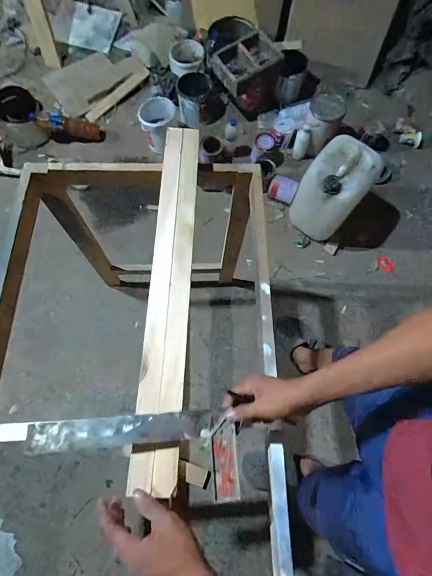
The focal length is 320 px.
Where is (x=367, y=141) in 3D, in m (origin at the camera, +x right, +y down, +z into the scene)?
(0.799, -0.775, 1.669)

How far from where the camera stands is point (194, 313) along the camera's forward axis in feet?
4.639

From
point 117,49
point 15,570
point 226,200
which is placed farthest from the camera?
point 117,49

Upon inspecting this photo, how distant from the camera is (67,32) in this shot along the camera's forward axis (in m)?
2.185

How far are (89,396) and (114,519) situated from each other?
0.988m

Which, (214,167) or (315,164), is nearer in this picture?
(214,167)

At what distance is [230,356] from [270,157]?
1.072 meters

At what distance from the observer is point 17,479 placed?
115.1 cm

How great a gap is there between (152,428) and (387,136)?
75.72 inches

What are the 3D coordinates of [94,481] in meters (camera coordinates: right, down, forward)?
(-0.451, 0.719, 1.176)

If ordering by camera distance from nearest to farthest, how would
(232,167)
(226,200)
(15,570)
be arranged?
(232,167) < (15,570) < (226,200)

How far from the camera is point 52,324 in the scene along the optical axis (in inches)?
56.83

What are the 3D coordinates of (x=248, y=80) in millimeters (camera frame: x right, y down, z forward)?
(173, -1089, 1663)

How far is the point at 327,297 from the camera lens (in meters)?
1.476

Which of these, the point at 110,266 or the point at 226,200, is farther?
the point at 226,200

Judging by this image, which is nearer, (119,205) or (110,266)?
(110,266)

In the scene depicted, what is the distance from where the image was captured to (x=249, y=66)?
1.616 meters

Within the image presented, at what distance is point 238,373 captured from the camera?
135.0 cm

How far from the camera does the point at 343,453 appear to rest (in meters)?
1.182

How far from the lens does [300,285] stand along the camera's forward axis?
1486 millimetres

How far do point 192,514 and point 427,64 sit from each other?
2581 mm

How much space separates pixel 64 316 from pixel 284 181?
3.954 feet

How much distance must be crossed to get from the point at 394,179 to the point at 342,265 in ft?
1.841
